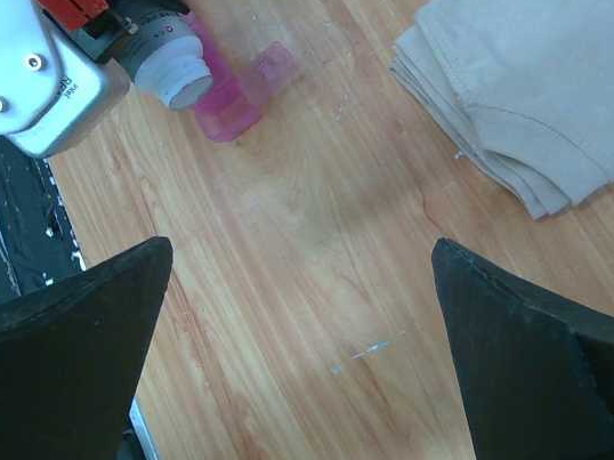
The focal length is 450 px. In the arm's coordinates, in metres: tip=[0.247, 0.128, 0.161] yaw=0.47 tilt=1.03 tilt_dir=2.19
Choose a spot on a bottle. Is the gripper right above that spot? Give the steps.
Bottle: at (161, 58)
Where the gripper would land: (361, 253)
Gap right in the image ≈ -0.109 m
Gap up in the image ≈ 0.115 m
Image right, in the arm's axes = (cos(yaw), sin(yaw)) = (cos(0.47), sin(0.47)) = (0.892, 0.453)
Image up, in the arm's axes = (-sin(yaw), cos(yaw)) = (-0.453, 0.892)
Move = gap right × image right + gap up × image up = -0.109 × (0.892, 0.453) + 0.115 × (-0.453, 0.892) = (-0.149, 0.053) m
New position = tip + move = (0.247, 0.128) + (-0.149, 0.053) = (0.098, 0.181) m
Length of the move = √((-0.149)² + 0.053²) = 0.158 m
Lined up (within 0.02 m)? 0.158 ≥ 0.02, so no
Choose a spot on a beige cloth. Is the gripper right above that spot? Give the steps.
Beige cloth: at (547, 61)
Where the gripper would land: (361, 253)
Gap right in the image ≈ 0.113 m
Gap up in the image ≈ 0.108 m
Image right, in the arm's axes = (cos(yaw), sin(yaw)) = (cos(0.47), sin(0.47)) = (0.892, 0.453)
Image up, in the arm's axes = (-sin(yaw), cos(yaw)) = (-0.453, 0.892)
Move = gap right × image right + gap up × image up = 0.113 × (0.892, 0.453) + 0.108 × (-0.453, 0.892) = (0.052, 0.148) m
New position = tip + move = (0.247, 0.128) + (0.052, 0.148) = (0.299, 0.276) m
Length of the move = √(0.052² + 0.148²) = 0.157 m
Lined up (within 0.02 m)? 0.157 ≥ 0.02, so no
